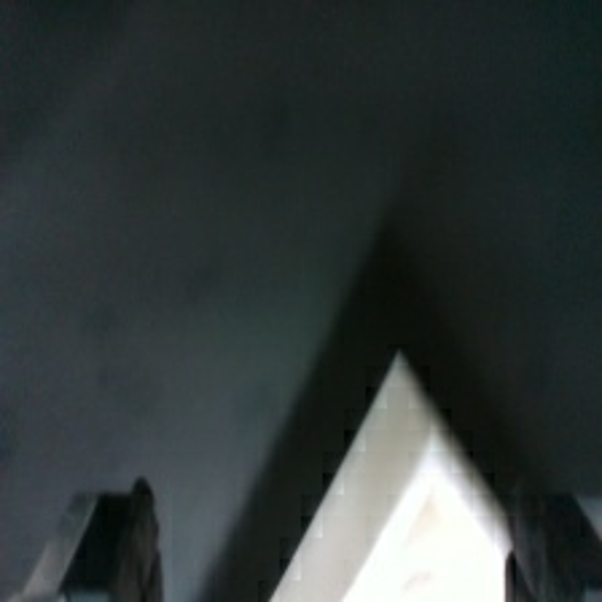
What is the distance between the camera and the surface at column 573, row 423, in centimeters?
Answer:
~16.7 cm
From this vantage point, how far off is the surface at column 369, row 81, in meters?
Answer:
~0.137 m
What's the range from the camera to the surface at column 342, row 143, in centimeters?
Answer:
~13.9 cm
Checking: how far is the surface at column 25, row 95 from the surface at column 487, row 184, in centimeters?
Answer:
~14.8 cm
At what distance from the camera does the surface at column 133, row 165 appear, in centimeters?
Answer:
~13.2 cm
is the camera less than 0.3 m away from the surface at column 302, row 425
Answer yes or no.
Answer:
Yes
